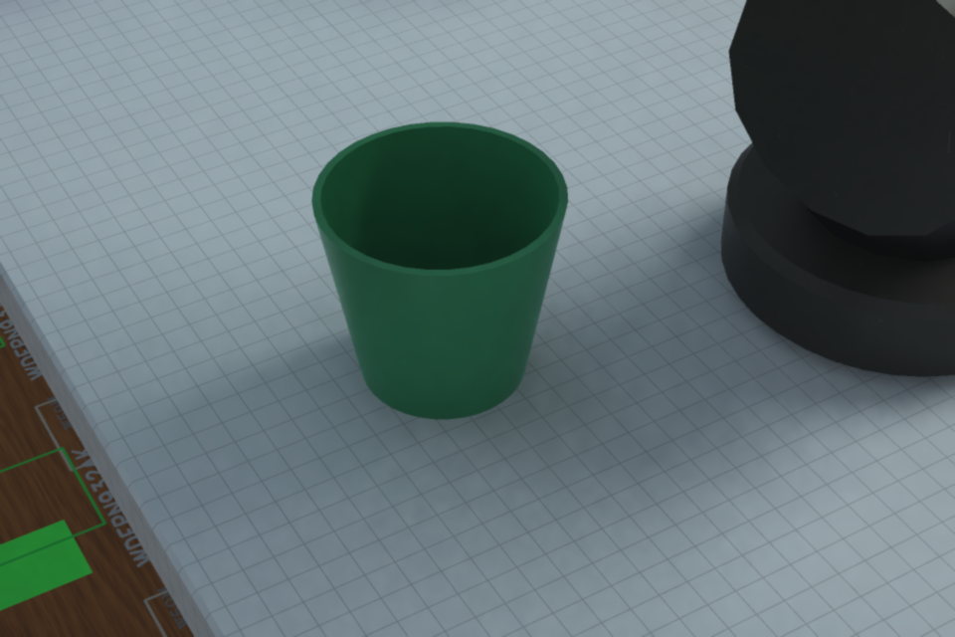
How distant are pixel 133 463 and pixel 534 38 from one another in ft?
1.03

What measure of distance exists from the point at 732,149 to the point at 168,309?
0.828ft

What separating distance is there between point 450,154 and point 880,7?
16.2 centimetres

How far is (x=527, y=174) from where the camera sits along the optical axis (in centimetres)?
61.2

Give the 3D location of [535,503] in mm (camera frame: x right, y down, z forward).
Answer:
(20, 63, 584)

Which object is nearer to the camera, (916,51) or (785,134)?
(916,51)

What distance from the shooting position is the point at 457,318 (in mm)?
572

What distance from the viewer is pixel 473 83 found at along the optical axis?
30.74 inches

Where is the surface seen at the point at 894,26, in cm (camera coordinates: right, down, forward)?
(13.4, -9.4, 55.2)

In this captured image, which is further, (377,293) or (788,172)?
(788,172)

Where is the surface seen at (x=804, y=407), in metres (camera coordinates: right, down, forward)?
(0.118, 0.032, 0.619)

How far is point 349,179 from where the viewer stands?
61.0 centimetres

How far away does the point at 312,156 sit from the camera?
73.7 centimetres

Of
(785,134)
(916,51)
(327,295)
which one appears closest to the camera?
(916,51)

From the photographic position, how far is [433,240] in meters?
0.64

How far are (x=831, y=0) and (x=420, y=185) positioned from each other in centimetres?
16.2

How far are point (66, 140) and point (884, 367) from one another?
14.27 inches

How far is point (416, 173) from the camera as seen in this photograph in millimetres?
627

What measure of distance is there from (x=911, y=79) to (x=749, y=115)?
7.0cm

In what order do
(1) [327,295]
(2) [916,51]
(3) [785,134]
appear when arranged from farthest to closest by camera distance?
1. (1) [327,295]
2. (3) [785,134]
3. (2) [916,51]

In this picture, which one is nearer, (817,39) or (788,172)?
(817,39)

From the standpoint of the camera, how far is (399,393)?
60.9 centimetres

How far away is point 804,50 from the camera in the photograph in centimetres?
58.1
